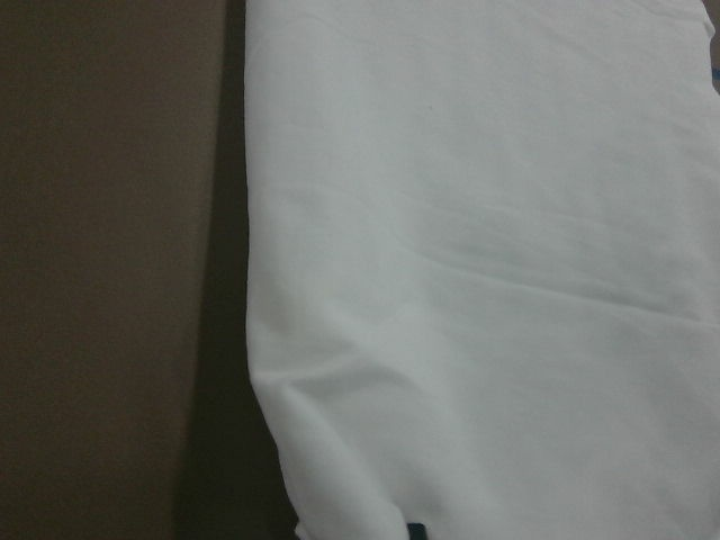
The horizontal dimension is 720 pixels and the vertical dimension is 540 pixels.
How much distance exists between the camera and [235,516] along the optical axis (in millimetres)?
163

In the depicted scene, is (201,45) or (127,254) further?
(201,45)

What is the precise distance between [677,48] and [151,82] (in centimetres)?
34.9

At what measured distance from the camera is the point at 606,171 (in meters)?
0.285

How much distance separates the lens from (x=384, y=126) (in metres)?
0.229

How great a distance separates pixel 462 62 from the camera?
26.4cm

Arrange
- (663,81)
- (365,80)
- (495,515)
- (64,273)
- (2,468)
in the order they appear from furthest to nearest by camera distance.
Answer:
(663,81) → (365,80) → (495,515) → (64,273) → (2,468)

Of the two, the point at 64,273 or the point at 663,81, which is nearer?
the point at 64,273

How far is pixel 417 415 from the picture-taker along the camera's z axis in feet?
0.613

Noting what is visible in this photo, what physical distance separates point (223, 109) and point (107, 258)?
0.241ft

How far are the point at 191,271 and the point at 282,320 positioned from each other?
37 mm

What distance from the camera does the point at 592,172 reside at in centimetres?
28.0

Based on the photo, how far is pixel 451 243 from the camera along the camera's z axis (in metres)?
0.226

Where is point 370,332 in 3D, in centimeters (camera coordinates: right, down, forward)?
(0.4, 2.1, 18.6)

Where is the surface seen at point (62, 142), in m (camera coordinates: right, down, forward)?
(-0.100, -0.044, 0.175)

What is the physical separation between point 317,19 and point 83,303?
0.503ft

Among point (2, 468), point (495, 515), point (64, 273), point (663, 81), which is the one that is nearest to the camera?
point (2, 468)

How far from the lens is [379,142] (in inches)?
8.87

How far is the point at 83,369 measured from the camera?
0.519 ft

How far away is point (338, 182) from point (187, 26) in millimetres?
88

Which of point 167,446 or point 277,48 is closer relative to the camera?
point 167,446

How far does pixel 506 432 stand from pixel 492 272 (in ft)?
0.221

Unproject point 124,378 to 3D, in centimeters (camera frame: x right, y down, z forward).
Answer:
(-7.3, 3.3, 16.2)
